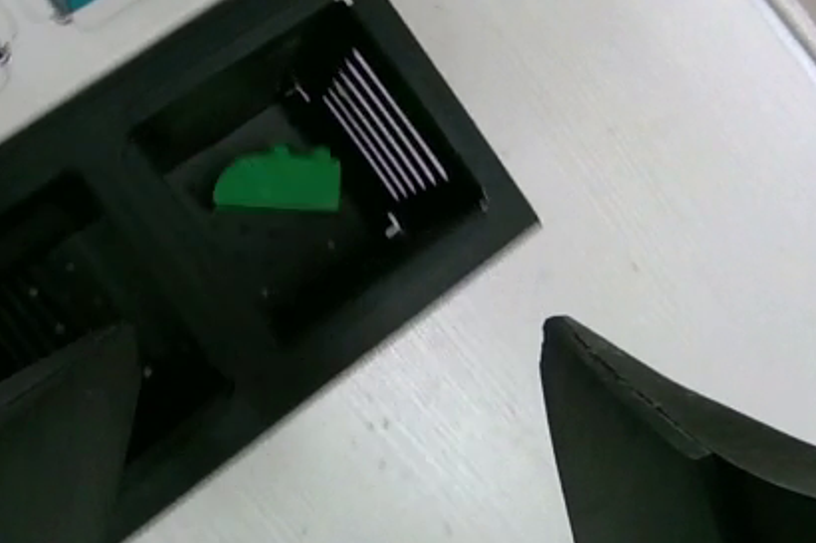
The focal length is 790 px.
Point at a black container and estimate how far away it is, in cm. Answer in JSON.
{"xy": [24, 271], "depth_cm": 31.0}
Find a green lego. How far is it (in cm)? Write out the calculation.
Position in the image: (275, 180)
Endpoints: (222, 175), (339, 180)
Size in pixels = sqrt((339 - 222)**2 + (180 - 175)**2) = 117 px
Real size ~ 4.8 cm
Distance = focal length * real size / size in pixels = 790 * 4.8 / 117 = 32.4 cm
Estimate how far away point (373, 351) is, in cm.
22.8
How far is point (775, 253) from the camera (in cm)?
40.4
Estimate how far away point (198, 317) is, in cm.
21.6
